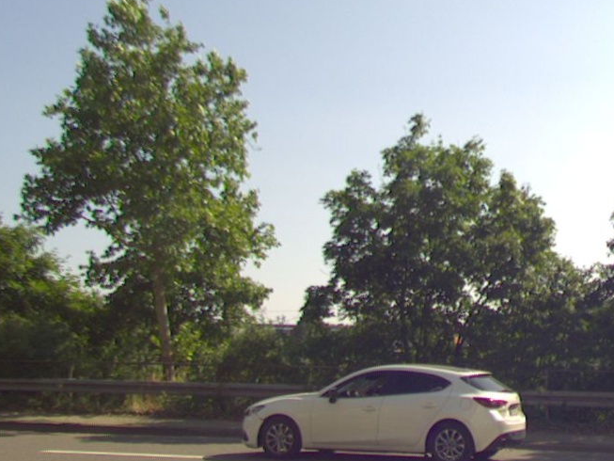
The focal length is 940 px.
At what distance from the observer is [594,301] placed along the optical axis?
19.2m

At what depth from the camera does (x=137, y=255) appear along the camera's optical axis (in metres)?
26.9

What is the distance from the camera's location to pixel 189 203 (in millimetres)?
25679

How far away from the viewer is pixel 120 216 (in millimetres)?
24833

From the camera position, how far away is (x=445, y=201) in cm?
2106

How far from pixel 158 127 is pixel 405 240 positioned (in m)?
7.31

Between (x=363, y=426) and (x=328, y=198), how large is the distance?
9.88 meters

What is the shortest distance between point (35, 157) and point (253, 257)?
21.0 feet

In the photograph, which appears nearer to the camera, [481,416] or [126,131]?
[481,416]

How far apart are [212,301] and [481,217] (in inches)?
387

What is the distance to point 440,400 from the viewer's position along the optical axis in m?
13.2

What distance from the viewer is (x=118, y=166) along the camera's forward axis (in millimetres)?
23052

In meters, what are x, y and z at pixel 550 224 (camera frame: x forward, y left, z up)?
(20.29, -5.37, 0.16)

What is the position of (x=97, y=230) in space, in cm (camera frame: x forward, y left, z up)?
(2726, 551, -3)

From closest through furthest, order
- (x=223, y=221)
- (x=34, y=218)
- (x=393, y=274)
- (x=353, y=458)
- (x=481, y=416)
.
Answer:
1. (x=481, y=416)
2. (x=353, y=458)
3. (x=393, y=274)
4. (x=223, y=221)
5. (x=34, y=218)

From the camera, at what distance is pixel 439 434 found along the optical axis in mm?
13021

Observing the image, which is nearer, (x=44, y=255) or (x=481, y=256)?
(x=481, y=256)

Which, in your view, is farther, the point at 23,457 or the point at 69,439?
the point at 69,439

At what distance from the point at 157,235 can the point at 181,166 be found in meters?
1.79

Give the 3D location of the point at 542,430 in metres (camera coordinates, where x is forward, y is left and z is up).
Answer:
(12.29, -3.16, -2.64)

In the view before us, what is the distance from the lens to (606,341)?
62.5 feet

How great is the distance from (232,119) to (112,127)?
3.02 metres

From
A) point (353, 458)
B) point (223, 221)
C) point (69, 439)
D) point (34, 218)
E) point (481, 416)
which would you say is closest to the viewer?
point (481, 416)
